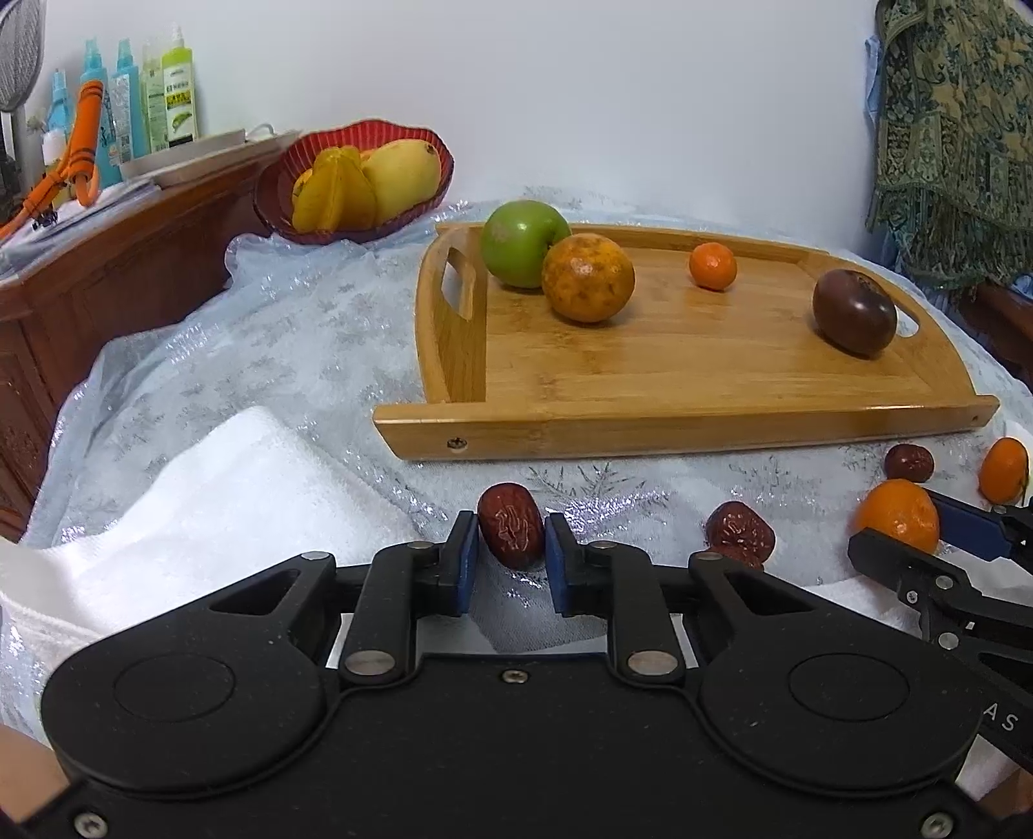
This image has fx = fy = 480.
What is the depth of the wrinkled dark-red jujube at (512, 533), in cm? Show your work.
True size ≈ 3.1 cm
Edge pixels: (502, 482), (521, 571)
Apparent size = √((521 - 502)² + (571 - 482)²) = 91 px
Depth = focal length · true size / apparent size = 480 · 3.1 / 91 = 16.4 cm
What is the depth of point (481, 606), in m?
0.15
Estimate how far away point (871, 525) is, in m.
0.15
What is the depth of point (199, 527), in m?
0.14
